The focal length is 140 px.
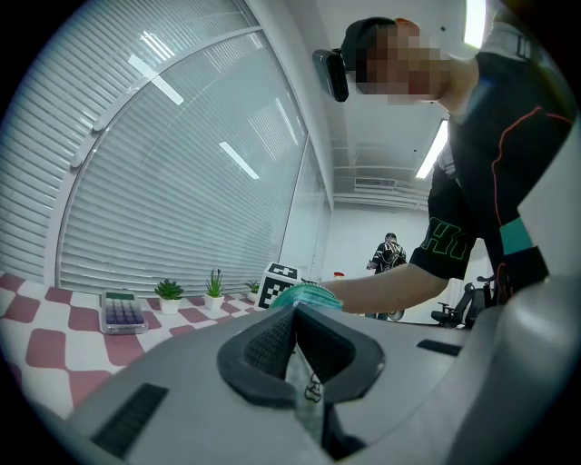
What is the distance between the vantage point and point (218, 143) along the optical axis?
0.451 metres

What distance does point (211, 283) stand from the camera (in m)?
0.399

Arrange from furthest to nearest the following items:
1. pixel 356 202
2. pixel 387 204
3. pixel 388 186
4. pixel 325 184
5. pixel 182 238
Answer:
pixel 356 202, pixel 387 204, pixel 388 186, pixel 325 184, pixel 182 238

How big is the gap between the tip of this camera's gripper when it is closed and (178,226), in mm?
476

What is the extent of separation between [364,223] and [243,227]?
294.8 centimetres

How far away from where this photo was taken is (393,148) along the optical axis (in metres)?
1.924

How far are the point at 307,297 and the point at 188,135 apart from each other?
1.898ft

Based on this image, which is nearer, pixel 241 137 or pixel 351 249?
pixel 241 137

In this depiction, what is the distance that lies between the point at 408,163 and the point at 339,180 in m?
1.554

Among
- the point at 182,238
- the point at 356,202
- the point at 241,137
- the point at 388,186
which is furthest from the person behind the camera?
the point at 356,202

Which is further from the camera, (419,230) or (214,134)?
(419,230)

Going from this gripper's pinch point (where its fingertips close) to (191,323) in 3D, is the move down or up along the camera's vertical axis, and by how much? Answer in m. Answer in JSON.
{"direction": "down", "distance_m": 0.170}

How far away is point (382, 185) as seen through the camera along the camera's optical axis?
2442 millimetres

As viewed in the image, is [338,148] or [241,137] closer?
[241,137]

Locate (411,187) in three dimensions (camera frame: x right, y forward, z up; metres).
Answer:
(2.659, 2.410, 1.041)

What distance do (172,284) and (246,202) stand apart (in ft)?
1.585

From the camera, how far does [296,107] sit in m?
0.963

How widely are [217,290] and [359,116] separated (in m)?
2.673

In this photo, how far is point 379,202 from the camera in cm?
271.0

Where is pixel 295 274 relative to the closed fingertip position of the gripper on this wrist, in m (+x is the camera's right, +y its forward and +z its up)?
(-0.003, 0.135, -0.021)

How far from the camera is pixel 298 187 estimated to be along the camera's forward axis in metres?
1.188

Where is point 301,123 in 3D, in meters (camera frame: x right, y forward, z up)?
(0.089, 1.101, 1.050)

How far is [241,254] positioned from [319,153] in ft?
5.382

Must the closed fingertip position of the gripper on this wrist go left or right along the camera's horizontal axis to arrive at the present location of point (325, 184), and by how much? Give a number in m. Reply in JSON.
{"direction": "right", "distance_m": 0.534}

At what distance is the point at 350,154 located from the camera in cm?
238.1

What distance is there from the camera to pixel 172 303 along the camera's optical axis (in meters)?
0.254

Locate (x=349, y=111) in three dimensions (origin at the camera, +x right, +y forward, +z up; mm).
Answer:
(858, 1582, 1868)
